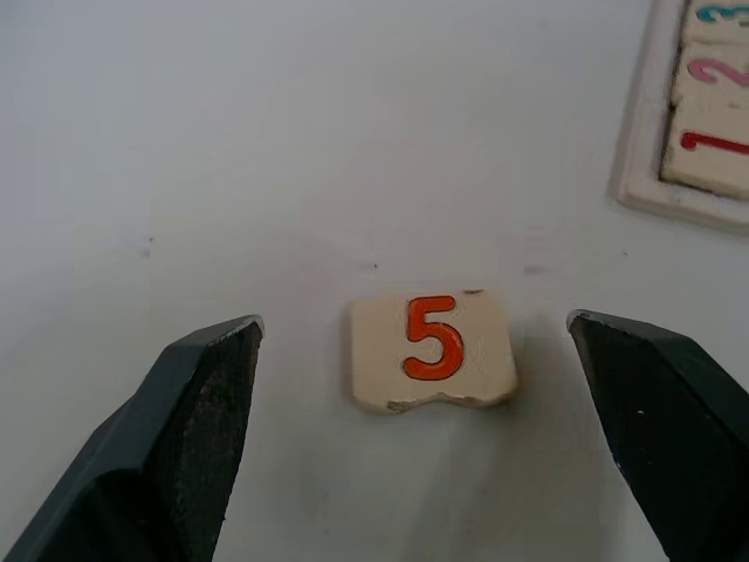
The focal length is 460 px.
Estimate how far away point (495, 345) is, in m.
0.101
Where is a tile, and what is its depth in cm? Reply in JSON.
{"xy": [434, 353], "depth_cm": 10.1}
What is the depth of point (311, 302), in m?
0.114
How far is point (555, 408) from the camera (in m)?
0.097
